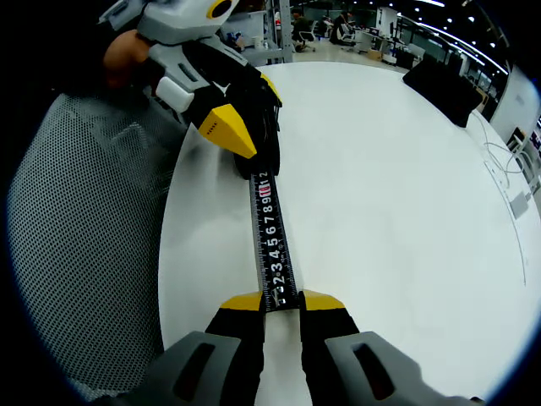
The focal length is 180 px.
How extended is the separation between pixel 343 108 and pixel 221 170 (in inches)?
8.25

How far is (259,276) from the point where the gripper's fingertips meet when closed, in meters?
0.021

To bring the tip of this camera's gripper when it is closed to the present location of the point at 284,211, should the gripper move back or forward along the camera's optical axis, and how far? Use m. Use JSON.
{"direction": "forward", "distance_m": 0.036}

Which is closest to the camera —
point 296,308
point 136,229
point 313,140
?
point 296,308

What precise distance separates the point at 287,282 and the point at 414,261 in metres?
0.120

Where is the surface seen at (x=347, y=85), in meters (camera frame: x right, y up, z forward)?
(0.145, 0.255, 0.289)

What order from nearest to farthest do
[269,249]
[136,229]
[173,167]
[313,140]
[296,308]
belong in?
1. [296,308]
2. [269,249]
3. [136,229]
4. [313,140]
5. [173,167]

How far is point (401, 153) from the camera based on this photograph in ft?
0.617

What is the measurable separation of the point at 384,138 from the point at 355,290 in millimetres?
200

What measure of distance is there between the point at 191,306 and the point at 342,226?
150 mm

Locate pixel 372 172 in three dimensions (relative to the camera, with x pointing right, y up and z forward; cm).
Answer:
(10.4, 3.9, 17.5)

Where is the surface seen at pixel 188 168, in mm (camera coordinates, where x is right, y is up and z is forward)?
(-112, 49, 201)

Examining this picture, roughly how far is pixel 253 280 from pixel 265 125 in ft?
0.412

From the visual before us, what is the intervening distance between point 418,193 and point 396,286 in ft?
0.363

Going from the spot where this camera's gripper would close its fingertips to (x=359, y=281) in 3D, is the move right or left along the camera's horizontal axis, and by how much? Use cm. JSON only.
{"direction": "right", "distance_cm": 6.2}

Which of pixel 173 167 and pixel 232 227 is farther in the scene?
pixel 173 167

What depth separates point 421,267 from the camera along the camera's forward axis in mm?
121

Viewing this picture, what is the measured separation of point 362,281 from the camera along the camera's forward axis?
0.125 meters

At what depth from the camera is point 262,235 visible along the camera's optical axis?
0.138 m

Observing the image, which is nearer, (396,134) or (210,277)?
(210,277)

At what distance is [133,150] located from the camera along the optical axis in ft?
0.552

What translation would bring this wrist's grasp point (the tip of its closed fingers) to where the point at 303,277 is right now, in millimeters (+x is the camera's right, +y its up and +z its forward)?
(17, 8, 6)

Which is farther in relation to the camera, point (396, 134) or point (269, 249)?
point (396, 134)

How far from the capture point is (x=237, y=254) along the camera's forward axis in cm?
14.5

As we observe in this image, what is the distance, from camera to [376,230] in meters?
0.144

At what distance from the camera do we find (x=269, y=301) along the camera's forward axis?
0.111 metres

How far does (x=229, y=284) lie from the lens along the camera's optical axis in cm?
13.3
